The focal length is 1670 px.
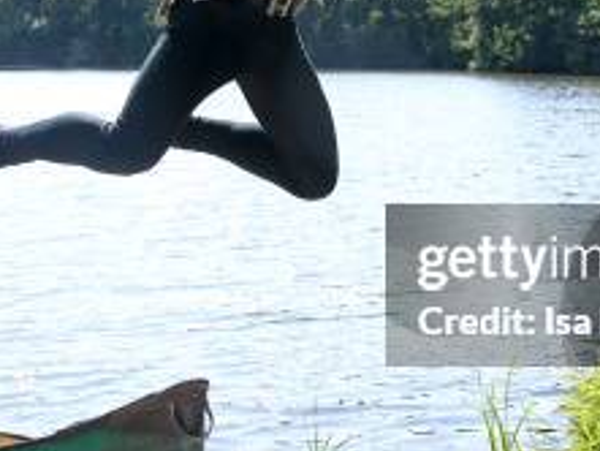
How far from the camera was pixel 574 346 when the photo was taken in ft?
48.2

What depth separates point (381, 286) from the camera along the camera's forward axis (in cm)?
2093

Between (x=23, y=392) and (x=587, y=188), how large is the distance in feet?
56.7

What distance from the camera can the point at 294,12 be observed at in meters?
5.10

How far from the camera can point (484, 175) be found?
34.3 m

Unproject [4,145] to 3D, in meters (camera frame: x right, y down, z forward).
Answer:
(-0.95, -0.26, 5.33)

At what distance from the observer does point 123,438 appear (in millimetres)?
7023

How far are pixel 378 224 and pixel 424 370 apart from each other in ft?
43.7

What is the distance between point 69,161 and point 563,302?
40.9 ft

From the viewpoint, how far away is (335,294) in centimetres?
1999

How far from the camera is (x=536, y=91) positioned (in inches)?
2732

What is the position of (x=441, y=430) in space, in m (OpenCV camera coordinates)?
(1.02, 1.48, 12.33)

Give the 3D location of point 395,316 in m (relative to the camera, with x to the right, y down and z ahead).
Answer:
(1.04, 0.99, 18.57)

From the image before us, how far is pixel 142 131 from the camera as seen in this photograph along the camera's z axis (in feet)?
16.5

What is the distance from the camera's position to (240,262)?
23604mm
